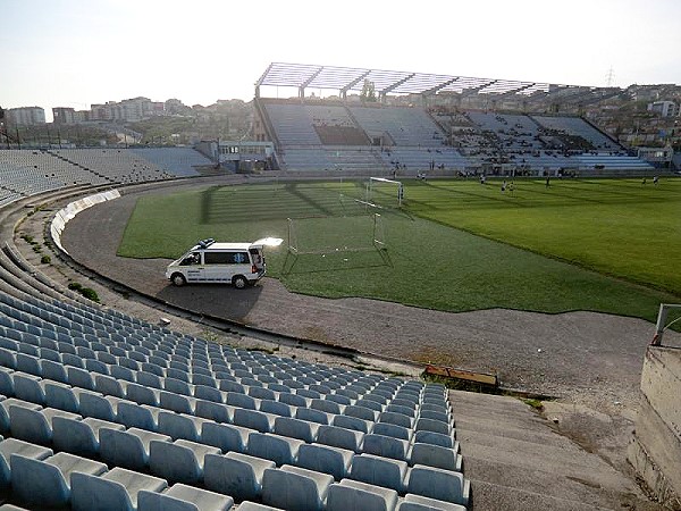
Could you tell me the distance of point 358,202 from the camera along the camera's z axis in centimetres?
4200

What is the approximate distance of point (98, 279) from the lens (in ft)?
61.0

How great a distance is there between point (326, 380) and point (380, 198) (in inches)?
1460

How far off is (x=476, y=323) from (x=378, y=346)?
12.0 ft

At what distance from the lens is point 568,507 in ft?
17.2

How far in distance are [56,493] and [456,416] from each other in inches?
267

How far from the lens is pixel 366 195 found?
4662cm

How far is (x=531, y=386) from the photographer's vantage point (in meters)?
11.0

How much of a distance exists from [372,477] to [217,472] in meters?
1.46

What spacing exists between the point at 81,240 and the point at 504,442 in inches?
1009

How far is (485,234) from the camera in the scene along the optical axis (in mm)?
28578

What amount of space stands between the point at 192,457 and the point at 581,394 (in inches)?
376

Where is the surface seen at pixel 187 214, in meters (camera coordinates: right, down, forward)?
(-11.37, -3.08, 34.53)

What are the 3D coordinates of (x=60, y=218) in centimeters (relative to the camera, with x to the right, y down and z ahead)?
(-1838, -242, 3047)

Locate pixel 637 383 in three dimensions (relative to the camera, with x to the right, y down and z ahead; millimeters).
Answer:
(7074, 3043, 11055)

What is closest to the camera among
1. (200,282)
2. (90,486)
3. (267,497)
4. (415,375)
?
(90,486)

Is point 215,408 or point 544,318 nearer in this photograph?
point 215,408

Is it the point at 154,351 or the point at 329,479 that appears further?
the point at 154,351

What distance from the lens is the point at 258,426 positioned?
5562 mm

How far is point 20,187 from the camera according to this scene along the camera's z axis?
38656 mm

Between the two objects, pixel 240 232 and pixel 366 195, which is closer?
pixel 240 232

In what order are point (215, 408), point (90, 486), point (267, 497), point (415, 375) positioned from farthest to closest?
1. point (415, 375)
2. point (215, 408)
3. point (267, 497)
4. point (90, 486)

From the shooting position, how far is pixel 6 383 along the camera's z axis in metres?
5.66
